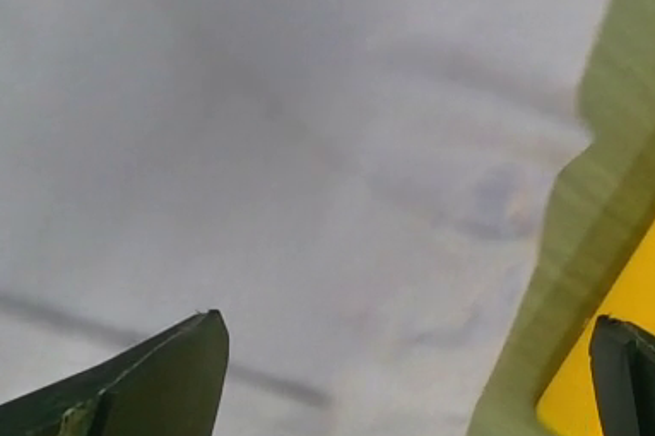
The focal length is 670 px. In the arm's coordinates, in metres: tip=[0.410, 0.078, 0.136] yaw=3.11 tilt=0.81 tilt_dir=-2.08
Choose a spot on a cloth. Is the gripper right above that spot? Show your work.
Cloth: pixel (255, 84)
Spot straight below the gripper: (279, 253)
Error right in the image ≈ -0.008 m
Error up in the image ≈ 0.062 m
Image right, in the arm's axes = (cos(yaw), sin(yaw)) = (cos(3.11), sin(3.11)) = (-1.000, 0.032)
Image up, in the arm's axes = (-sin(yaw), cos(yaw)) = (-0.032, -1.000)
Move = error right × image right + error up × image up = -0.008 × (-1.000, 0.032) + 0.062 × (-0.032, -1.000) = (0.006, -0.062) m
Target = tip + move = (0.410, 0.078) + (0.006, -0.062) = (0.416, 0.016) m
Distance to move = √(0.006² + (-0.062)²) = 0.062 m
Lined up (within 0.02 m)? 0.062 ≥ 0.02, so no
